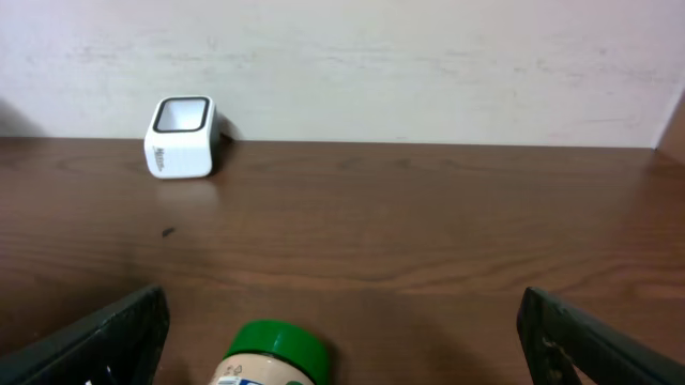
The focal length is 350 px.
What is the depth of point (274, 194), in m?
0.47
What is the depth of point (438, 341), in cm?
27.8
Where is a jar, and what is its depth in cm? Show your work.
Location: (276, 356)
Opposite edges: (227, 352), (326, 352)
Span in pixels = 326 - 227 = 99 px
True span ≈ 6.0 cm
Depth = focal length * true span / span in pixels = 350 * 6.0 / 99 = 21.2 cm
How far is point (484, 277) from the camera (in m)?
0.34
